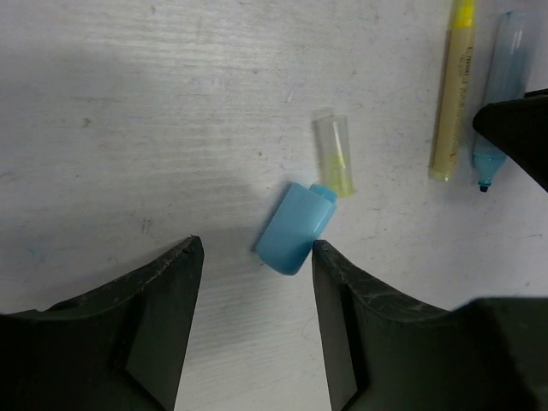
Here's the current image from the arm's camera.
### Using depth, how far is point 512,137 from the loose blue pen cap at 295,227?
A) 3 inches B) 5 inches
B

### Find the depth of the loose blue pen cap at 295,227.
A) 6 inches B) 11 inches
A

### Looking at this photo, what's the depth of point 219,253?
A) 2 inches B) 4 inches C) 6 inches D) 1 inch
C

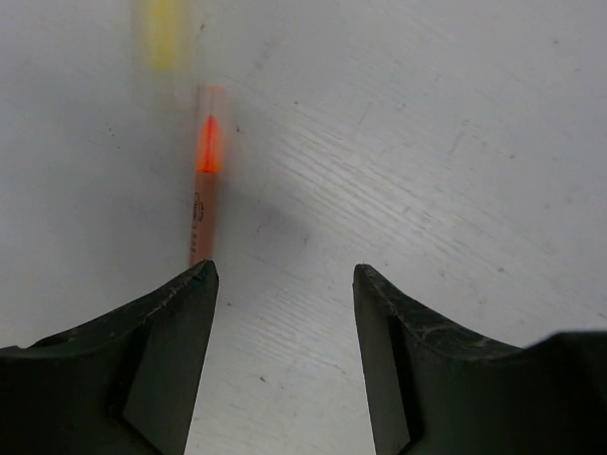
### Using depth, how far is the thin orange pen at 202,189 from the blurred yellow pen at 163,25?
A) 6 inches B) 3 inches
B

### Find the depth of point 257,251.
A) 8 inches B) 4 inches
A

### Looking at this photo, what's the depth of the thin orange pen at 202,189?
A) 8 inches B) 5 inches
A

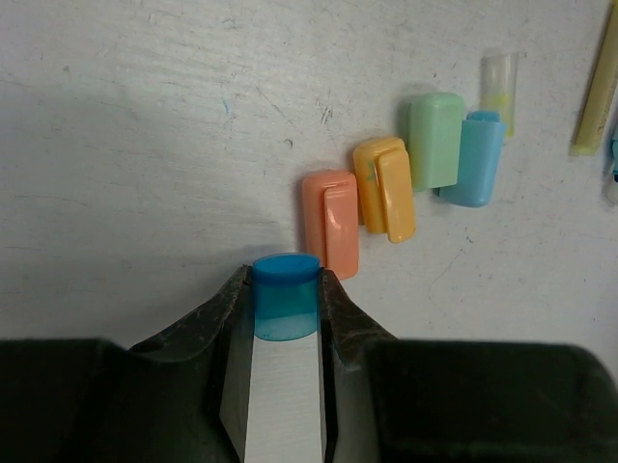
### Using depth, how far is point 351,178 from the short blue pen cap at 287,300?
A) 2 inches B) 5 inches
A

### Find the depth of the short blue pen cap at 287,300.
A) 5 inches B) 3 inches
A

### Looking at this photo, what's the depth of point 215,320?
A) 26 inches B) 4 inches C) 7 inches D) 13 inches
B

